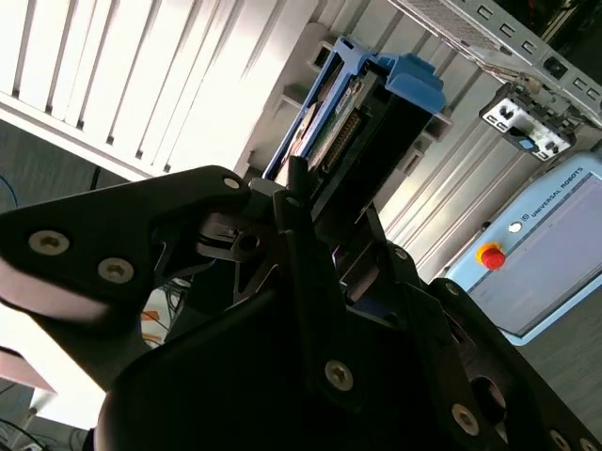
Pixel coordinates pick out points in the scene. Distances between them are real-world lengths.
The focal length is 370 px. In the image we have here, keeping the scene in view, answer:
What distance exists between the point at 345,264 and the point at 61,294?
0.311 feet

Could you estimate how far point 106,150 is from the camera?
0.49m

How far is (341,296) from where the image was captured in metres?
0.09

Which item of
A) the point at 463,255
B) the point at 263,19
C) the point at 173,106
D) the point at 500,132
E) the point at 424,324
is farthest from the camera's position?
the point at 463,255

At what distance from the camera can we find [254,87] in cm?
45.3

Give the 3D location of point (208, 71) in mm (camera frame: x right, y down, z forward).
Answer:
(-110, -182, 445)

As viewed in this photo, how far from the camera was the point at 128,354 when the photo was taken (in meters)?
0.07

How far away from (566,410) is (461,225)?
490 mm

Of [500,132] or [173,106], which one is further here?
[173,106]

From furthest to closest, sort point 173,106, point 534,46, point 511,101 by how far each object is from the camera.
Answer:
point 173,106, point 511,101, point 534,46

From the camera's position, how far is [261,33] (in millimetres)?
423

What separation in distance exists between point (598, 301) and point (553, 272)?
1.62m

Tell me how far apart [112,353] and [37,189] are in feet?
5.58

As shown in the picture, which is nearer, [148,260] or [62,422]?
[148,260]

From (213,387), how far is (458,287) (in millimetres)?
92

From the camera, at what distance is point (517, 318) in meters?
0.60

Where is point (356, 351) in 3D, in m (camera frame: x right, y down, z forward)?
(0.011, 0.026, 0.074)

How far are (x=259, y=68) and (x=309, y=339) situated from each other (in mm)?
427

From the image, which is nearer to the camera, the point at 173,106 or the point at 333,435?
the point at 333,435

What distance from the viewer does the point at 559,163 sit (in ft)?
1.54

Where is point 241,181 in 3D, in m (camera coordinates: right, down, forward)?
(-0.018, -0.013, 0.114)

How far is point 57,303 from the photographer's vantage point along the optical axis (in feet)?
0.21

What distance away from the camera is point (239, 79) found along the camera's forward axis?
0.45 metres
